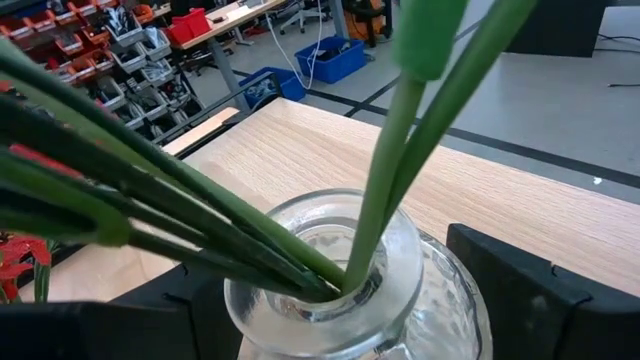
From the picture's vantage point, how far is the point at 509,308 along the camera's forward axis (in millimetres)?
76

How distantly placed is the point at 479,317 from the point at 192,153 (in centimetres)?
55.1

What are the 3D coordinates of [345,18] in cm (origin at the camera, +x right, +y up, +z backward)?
(20.2, 139.4, -275.0)

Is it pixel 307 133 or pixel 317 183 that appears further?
pixel 307 133

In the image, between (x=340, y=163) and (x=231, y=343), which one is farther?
(x=340, y=163)

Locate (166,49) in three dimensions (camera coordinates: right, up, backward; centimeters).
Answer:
(-94.5, 80.6, -195.5)

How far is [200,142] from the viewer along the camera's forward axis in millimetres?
574

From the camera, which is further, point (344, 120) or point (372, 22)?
point (372, 22)

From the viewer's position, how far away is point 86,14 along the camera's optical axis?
167.6 centimetres

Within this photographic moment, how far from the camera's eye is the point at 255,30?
339.7cm

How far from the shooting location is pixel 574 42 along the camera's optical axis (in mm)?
1891

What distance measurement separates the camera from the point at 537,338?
67mm

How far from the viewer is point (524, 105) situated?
5.533 ft

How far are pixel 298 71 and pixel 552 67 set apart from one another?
1.74 meters

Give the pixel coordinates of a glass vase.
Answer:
(398, 274)

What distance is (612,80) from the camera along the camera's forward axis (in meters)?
1.65

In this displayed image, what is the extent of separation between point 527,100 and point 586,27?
0.64m

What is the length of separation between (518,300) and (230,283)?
67 mm
